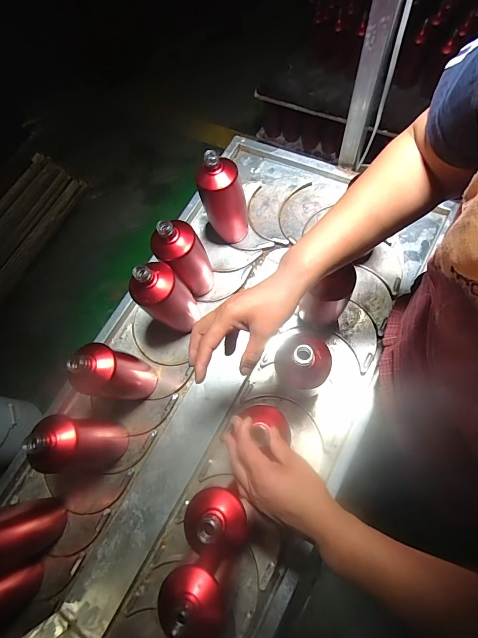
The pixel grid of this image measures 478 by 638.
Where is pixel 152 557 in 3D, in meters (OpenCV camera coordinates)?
(-0.145, 0.401, 0.550)

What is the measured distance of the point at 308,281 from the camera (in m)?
0.35

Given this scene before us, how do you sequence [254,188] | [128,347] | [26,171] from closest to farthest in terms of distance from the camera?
[128,347] < [254,188] < [26,171]

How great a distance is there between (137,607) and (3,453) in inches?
35.30

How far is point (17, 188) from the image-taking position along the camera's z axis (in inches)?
55.49

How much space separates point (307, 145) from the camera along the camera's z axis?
1613mm

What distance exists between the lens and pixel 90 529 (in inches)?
22.78

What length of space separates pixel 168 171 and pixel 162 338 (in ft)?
4.26

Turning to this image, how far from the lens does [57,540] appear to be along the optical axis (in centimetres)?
57.4

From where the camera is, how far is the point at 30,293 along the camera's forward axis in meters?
1.51

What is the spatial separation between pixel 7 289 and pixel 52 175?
1.811ft

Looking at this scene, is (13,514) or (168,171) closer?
(13,514)

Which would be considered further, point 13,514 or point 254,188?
point 254,188

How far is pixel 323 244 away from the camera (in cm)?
34.8

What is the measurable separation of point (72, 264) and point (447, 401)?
163.1cm

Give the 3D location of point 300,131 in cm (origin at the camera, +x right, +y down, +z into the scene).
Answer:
(29.0, -88.2, 153.9)

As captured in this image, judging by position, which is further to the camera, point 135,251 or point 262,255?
point 135,251

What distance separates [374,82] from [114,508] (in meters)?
0.88

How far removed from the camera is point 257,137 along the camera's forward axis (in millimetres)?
1652

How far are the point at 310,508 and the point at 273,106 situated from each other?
154.2 cm

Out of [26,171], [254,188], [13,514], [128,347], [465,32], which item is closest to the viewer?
[13,514]

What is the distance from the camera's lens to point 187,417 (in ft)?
1.98

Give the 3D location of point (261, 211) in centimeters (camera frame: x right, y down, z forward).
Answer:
(5.2, -24.5, 74.9)
